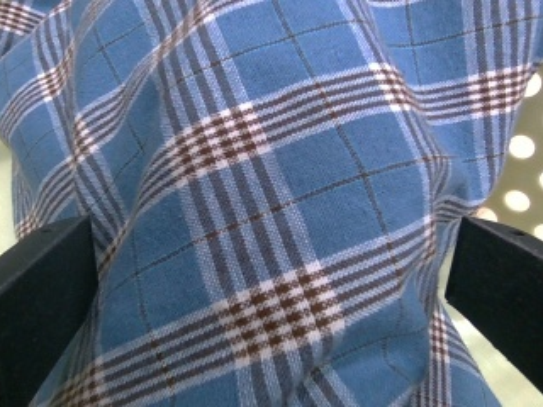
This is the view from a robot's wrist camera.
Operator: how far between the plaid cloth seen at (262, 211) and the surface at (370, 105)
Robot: 1.2 inches or so.
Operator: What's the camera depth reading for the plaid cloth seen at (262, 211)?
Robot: The depth is 2.5 inches.
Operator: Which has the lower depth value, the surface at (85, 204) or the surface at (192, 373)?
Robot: The surface at (192, 373) is nearer.
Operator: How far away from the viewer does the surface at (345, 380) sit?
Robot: Close to 2.6 inches.
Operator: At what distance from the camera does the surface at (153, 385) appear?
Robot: Close to 2.4 inches.
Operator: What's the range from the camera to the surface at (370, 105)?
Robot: Around 2.8 inches.
